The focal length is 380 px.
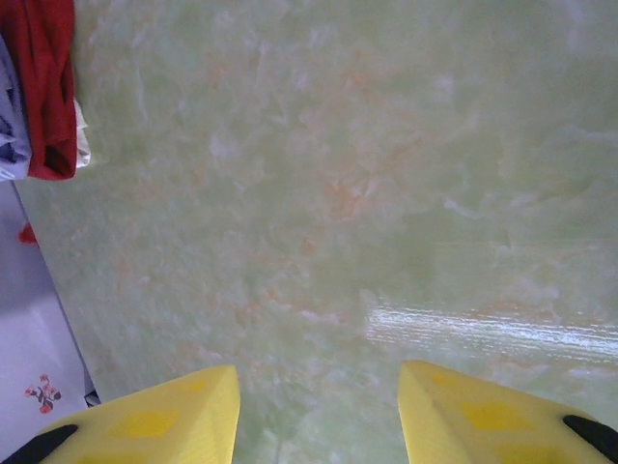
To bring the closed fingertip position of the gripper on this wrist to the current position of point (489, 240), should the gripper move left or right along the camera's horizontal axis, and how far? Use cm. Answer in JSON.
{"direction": "right", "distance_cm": 9.3}

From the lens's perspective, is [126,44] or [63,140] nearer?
[126,44]

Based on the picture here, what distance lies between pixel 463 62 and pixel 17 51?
1.257 ft

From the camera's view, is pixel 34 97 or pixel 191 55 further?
pixel 34 97

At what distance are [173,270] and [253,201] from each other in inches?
5.99

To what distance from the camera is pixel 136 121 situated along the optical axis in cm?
34.5

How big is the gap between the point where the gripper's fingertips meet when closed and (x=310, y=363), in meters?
0.23

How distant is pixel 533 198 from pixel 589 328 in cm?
7.1

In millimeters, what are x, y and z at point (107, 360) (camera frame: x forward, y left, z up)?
(585, 320, -200)

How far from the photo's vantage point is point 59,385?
0.68 metres

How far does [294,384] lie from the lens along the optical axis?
0.33m

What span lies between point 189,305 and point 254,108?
0.23m

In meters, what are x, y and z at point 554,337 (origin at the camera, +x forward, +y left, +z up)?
(0.195, -0.128, -0.055)

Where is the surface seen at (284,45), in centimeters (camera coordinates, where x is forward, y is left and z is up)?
(23.3, 1.7, 11.6)

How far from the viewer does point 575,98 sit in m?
0.16

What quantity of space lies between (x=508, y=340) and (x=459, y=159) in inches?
4.16

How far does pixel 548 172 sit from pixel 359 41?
119 millimetres

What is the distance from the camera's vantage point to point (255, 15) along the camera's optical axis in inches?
9.38

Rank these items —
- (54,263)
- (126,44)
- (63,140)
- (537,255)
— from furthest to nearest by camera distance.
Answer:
1. (54,263)
2. (63,140)
3. (126,44)
4. (537,255)

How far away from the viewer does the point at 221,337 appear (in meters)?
0.38

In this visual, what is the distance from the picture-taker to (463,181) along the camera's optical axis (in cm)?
19.8

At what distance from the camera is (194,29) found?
0.888 ft

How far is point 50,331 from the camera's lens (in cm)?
67.1

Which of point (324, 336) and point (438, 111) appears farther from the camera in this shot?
point (324, 336)

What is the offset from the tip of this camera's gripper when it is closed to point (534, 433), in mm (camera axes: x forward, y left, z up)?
(-34, -34, 5)

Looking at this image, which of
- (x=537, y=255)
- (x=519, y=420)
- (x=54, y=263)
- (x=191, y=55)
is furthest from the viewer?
(x=54, y=263)

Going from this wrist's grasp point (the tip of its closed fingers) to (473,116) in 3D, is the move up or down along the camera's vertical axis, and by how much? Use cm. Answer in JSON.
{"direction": "up", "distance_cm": 9.4}
